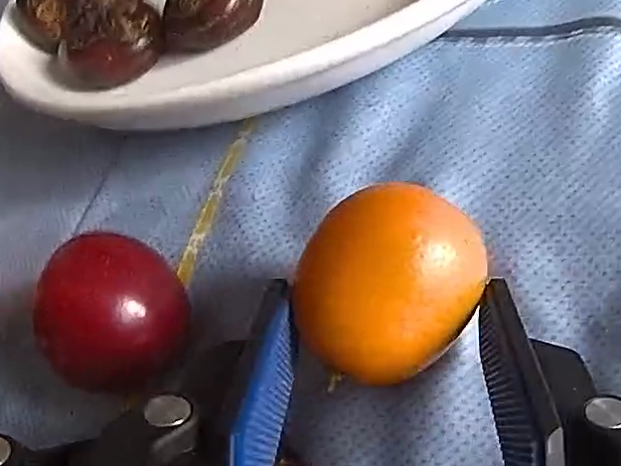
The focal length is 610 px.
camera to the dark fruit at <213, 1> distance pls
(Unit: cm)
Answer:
20.7 centimetres
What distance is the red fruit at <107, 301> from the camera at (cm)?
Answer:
12.5 centimetres
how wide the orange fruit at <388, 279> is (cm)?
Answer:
3.4 centimetres
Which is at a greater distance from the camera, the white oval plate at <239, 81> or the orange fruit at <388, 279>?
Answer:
the white oval plate
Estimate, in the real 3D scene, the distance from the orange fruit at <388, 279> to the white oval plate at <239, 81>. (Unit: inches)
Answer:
2.8 inches
